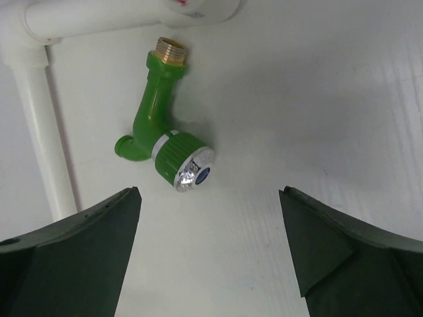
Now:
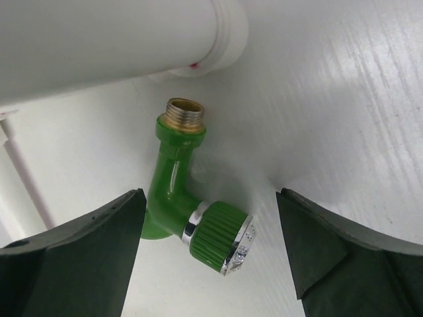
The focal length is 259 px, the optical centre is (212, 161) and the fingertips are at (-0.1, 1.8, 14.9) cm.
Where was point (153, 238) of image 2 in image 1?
[136, 160]
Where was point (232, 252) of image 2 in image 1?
[183, 166]
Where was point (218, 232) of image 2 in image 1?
[177, 151]
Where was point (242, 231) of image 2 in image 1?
[196, 153]
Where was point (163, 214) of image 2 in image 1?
[143, 136]
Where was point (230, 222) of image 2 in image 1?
[188, 145]
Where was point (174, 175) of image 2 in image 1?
[155, 100]
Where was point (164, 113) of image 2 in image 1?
[156, 48]
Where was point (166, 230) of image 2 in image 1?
[145, 152]
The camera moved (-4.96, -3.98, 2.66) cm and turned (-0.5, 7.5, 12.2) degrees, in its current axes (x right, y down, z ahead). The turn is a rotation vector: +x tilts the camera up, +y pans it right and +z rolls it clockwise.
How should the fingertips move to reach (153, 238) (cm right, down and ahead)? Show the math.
In image 1: (136, 160)
Lens distortion: small
Without the rotation = (136, 160) rotated by (0.5, -7.5, -12.2) degrees = (99, 178)
Disparity in y = 178 - 238 = -60 px
Pixels from centre = 178 - 161 = 17 px
Depth = (focal length * move down - pixels from centre * move ahead) / disparity = (259 * (-3.98) - 17 * 2.66) / (-60) = (-1030.82 - 45.22) / (-60) = -1076.04 / (-60) = 17.9 cm
Right of the camera = (x - centre x) * depth / focal length = (153 - 212) * 17.9 / 259 = -4.1 cm
Down from the camera = (y - centre y) * depth / focal length = (238 - 161) * 17.9 / 259 = 5.3 cm
From the fingertips = (right, down, depth) - fingertips = (-4.1, 5.3, 17.9) - (-0.1, 1.8, 14.9) = (-4.0, 3.5, 3.0) cm
Is that point where the fingertips would close? no
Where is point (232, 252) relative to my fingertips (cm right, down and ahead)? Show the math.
In image 1: (183, 166)
Lens distortion: small
Without the rotation = (183, 166) rotated by (0.5, -7.5, -12.2) degrees = (150, 174)
Disparity in x = 150 - 232 = -82 px
Pixels from centre = 150 - 212 = -62 px
Depth = (focal length * move right - pixels from centre * move ahead) / disparity = (259 * (-4.96) - (-62) * 2.66) / (-82) = (-1284.64 - (-164.92)) / (-82) = -1119.72 / (-82) = 13.7 cm
Right of the camera = (x - centre x) * depth / focal length = (232 - 212) * 13.7 / 259 = 1.1 cm
Down from the camera = (y - centre y) * depth / focal length = (252 - 161) * 13.7 / 259 = 4.8 cm
From the fingertips = (right, down, depth) - fingertips = (1.1, 4.8, 13.7) - (-0.1, 1.8, 14.9) = (1.2, 3.0, -1.2) cm
Is that point where the fingertips would close? maybe
